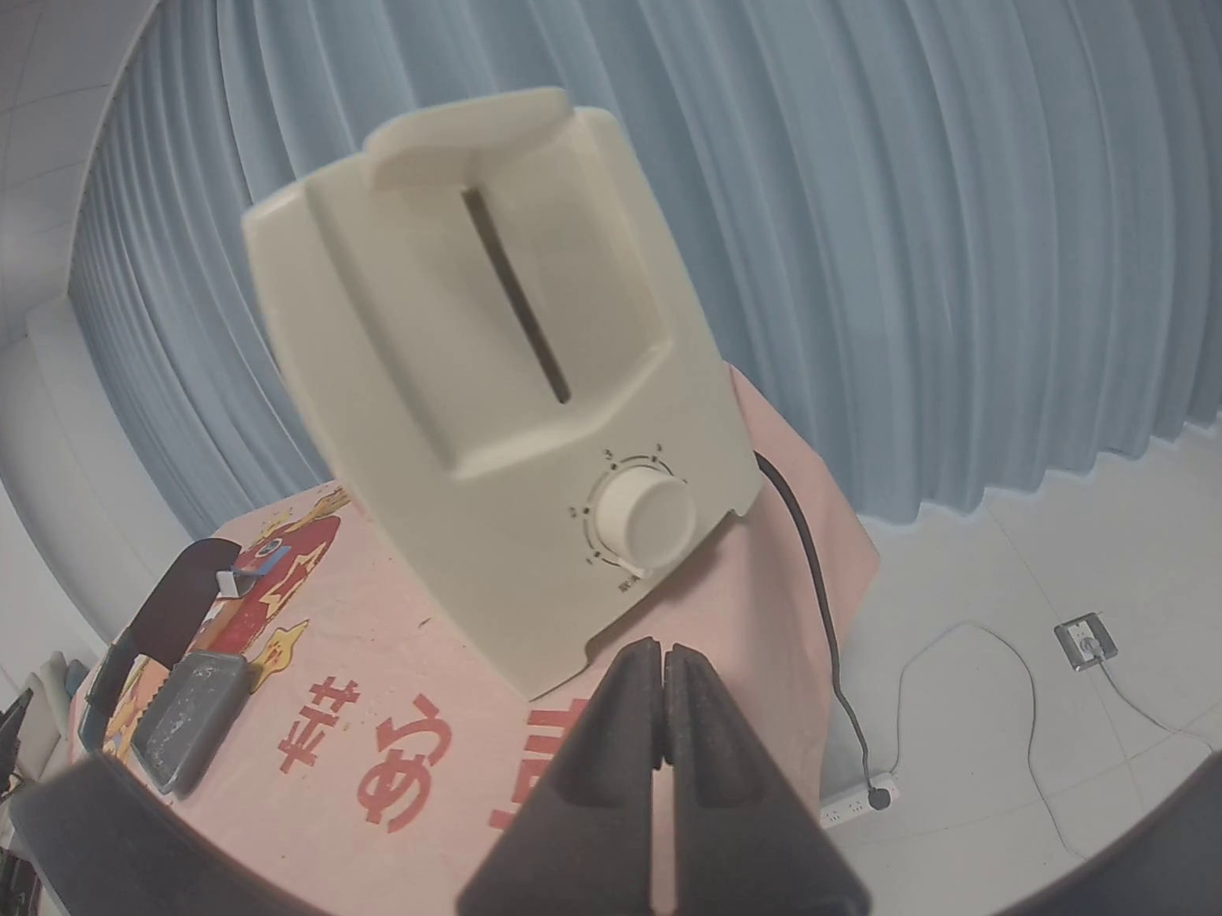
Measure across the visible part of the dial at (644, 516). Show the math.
Physical span ≈ 3.4 cm
Edges: (605, 477), (684, 556)
Span in pixels = √((684 - 605)² + (556 - 477)²) = 112 px
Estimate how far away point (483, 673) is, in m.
0.140
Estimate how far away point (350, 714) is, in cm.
13.2
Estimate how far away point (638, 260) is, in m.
0.117
